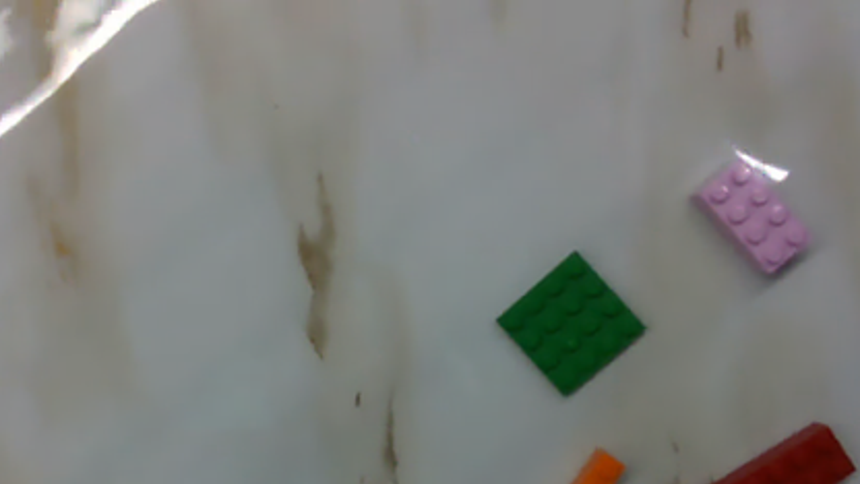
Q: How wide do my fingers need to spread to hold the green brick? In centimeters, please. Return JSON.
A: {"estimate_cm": 3.2}
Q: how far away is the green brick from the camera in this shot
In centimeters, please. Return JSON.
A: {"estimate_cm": 28.4}
